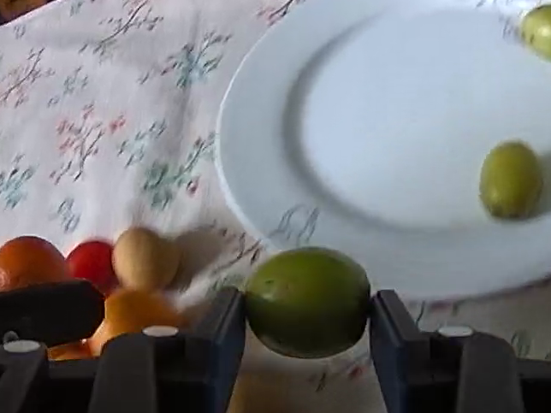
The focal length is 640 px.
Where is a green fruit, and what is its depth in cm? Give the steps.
Pixel: (307, 300)
Edge pixels: (301, 248), (316, 358)
Apparent size = √((316 - 301)² + (358 - 248)²) = 111 px
True size ≈ 2.5 cm
Depth = focal length × true size / apparent size = 640 × 2.5 / 111 = 14.4 cm
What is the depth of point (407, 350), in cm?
10.3
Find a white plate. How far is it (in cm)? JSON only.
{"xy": [398, 126], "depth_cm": 27.7}
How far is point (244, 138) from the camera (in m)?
0.29
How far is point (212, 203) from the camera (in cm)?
28.7
